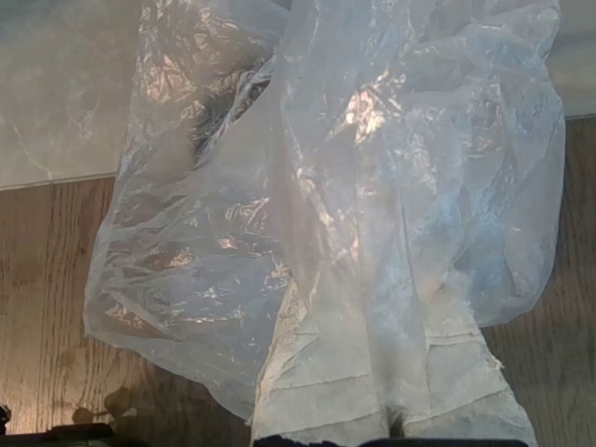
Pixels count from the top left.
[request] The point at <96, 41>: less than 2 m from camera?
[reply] yes
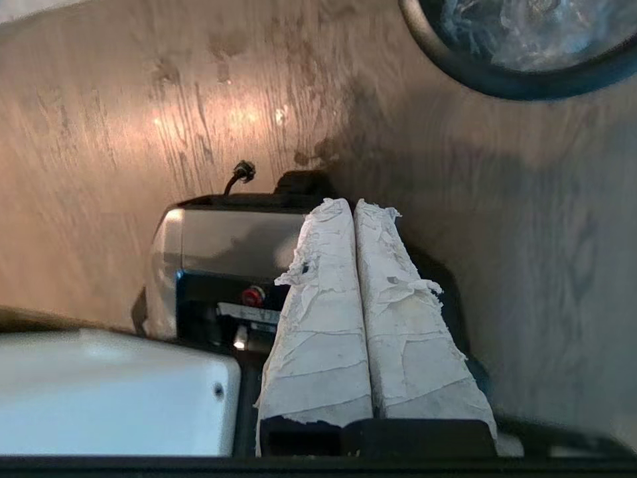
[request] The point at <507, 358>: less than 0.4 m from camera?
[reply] no
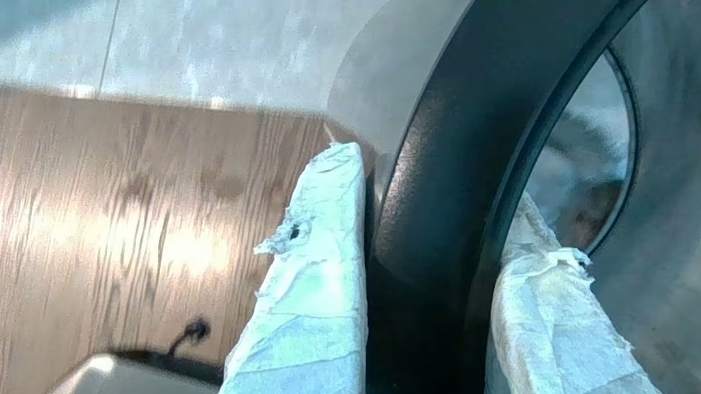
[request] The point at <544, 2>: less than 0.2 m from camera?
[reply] yes
